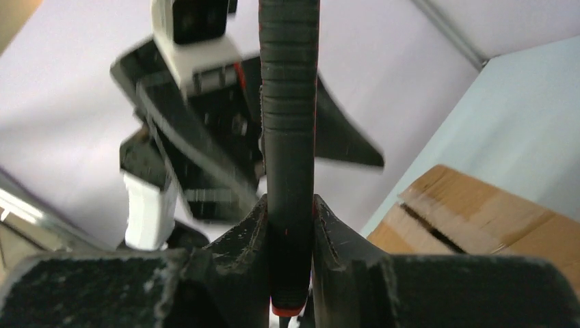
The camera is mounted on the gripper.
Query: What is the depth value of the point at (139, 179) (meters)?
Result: about 0.339 m
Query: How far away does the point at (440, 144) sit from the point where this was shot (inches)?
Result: about 29.2 in
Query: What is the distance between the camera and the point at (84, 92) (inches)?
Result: about 27.3 in
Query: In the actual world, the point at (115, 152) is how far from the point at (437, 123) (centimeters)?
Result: about 87.8 cm
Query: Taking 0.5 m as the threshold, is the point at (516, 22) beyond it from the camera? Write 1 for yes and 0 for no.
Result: 1
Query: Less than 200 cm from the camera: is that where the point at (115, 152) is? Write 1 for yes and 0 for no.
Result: 1
